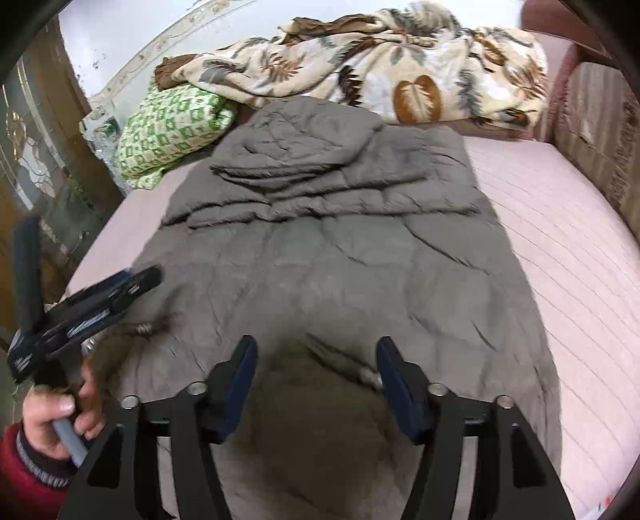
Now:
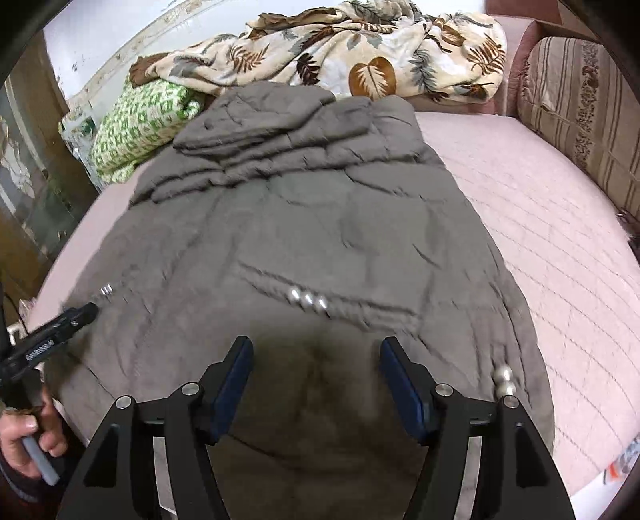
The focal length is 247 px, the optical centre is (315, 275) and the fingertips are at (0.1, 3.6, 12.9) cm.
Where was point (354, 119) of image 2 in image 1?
[413, 160]
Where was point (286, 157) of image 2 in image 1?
[341, 197]
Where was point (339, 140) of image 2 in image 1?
[397, 184]
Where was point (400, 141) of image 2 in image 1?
[458, 189]
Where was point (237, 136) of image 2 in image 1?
[287, 169]
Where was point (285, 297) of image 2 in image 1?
[347, 374]
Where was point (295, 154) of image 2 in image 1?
[350, 195]
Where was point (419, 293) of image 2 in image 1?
[477, 378]
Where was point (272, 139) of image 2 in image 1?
[325, 174]
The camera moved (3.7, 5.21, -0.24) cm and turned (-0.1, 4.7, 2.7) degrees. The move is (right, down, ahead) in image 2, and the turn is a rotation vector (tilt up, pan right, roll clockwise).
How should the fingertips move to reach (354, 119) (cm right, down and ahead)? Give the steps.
Same point in image 1: (413, 160)
Lens distortion: too large to triangulate
Depth by eye ≈ 24.5 cm
Right of the camera ≈ 4.5 cm
Down from the camera ≈ -18.4 cm
From the fingertips = (right, down, depth) - fingertips = (4.5, -18.4, 24.5) - (0.1, 3.6, 12.9) = (4.4, -22.0, 11.6) cm
Between the fingers? no
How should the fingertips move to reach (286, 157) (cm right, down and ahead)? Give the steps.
Same point in image 1: (341, 197)
Lens distortion: too large to triangulate
Depth by eye ≈ 26.9 cm
Right of the camera ≈ -3.5 cm
Down from the camera ≈ -14.1 cm
From the fingertips = (right, down, depth) - fingertips = (-3.5, -14.1, 26.9) - (0.1, 3.6, 12.9) = (-3.6, -17.7, 14.0) cm
Between the fingers? no
